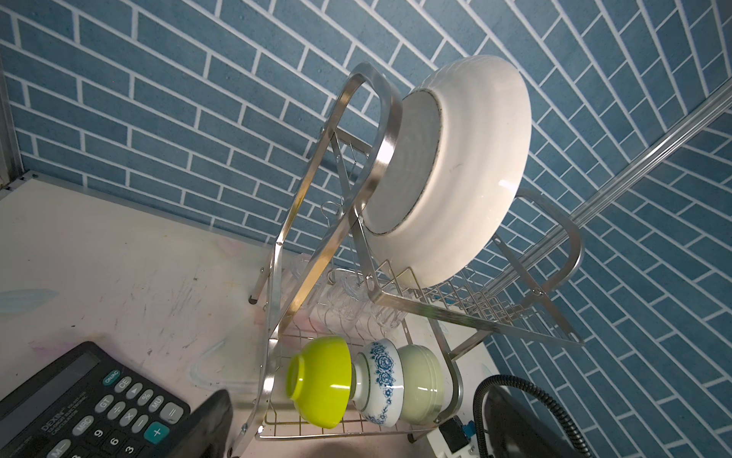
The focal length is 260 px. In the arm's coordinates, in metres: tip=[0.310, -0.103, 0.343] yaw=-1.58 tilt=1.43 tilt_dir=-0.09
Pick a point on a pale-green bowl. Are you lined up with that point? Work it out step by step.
Pale-green bowl: at (422, 382)
Where the gripper would land if it went straight down: below the picture
Gap right in the picture ~ 0.232 m
Gap up in the picture ~ 0.155 m
Picture right, in the arm's axes = (cos(yaw), sin(yaw)) = (cos(-1.58), sin(-1.58)) = (-0.009, -1.000)
Picture up, in the arm's axes = (-sin(yaw), cos(yaw)) = (1.000, -0.009)
Move = gap right * picture right + gap up * picture up = 0.232 * (-0.009, -1.000) + 0.155 * (1.000, -0.009) = (0.153, -0.233) m
New position = tip + move = (0.310, -0.103) + (0.153, -0.233) = (0.463, -0.336) m
Length of the move = sqrt(0.153**2 + (-0.233)**2) = 0.279 m
Lined up (within 0.02 m)? 0.279 >= 0.02, so no
